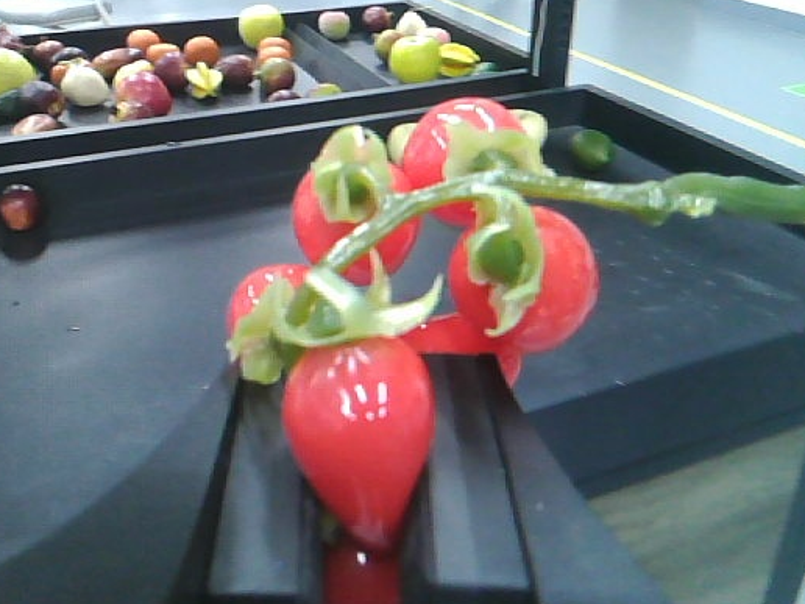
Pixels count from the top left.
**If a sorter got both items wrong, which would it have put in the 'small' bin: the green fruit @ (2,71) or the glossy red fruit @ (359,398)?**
the green fruit

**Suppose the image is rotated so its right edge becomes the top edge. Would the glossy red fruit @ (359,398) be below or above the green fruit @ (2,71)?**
above

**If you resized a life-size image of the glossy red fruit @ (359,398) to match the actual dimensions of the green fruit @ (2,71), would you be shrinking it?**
no

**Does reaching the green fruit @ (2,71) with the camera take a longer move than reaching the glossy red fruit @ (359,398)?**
yes

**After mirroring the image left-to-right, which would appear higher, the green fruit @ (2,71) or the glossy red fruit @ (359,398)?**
the green fruit

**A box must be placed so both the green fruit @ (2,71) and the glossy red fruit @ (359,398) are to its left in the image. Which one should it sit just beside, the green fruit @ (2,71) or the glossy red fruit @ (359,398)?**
the glossy red fruit

